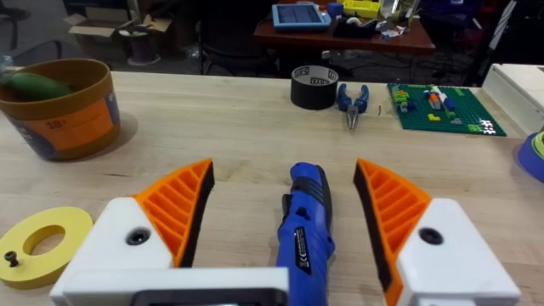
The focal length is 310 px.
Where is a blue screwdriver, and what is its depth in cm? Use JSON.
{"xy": [305, 229], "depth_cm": 30.3}
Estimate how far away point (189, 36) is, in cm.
325.1
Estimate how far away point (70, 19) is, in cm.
318.8
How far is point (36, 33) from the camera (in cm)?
314.1
